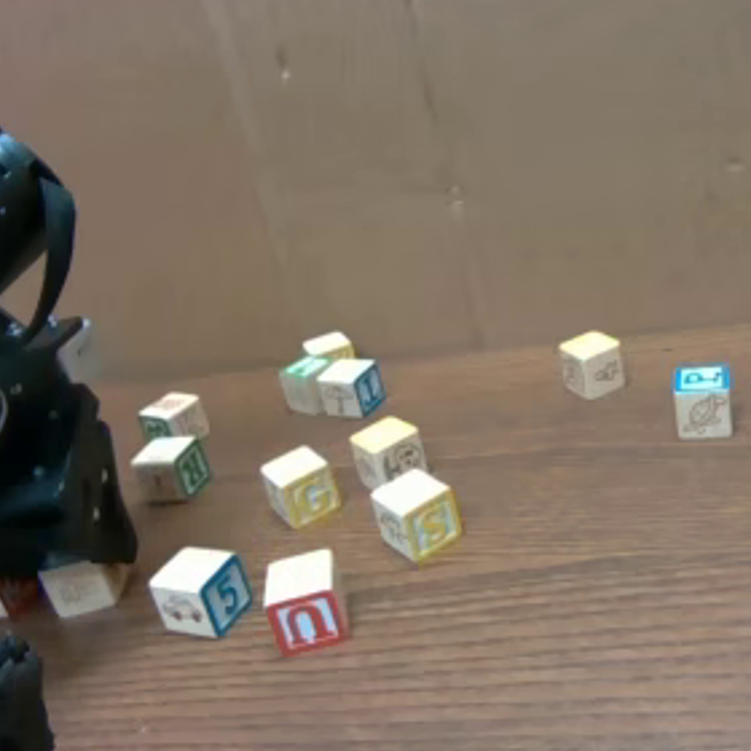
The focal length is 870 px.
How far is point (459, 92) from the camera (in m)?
0.581
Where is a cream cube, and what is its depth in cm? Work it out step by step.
Position in the image: (417, 513)
Endpoints: (397, 478), (437, 550)
Span in pixels = √((437 - 397)² + (550 - 478)²) = 82 px
Actual span ≈ 4.1 cm
Depth = focal length × actual span / span in pixels = 870 × 4.1 / 82 = 43.5 cm
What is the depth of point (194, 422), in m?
0.592
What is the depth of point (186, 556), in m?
0.416
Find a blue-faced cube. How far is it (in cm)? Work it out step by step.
Position in the image: (704, 379)
Endpoints: (702, 366), (702, 438)
Span in pixels = 438 - 366 = 72 px
Actual span ≈ 4.1 cm
Depth = focal length × actual span / span in pixels = 870 × 4.1 / 72 = 49.5 cm
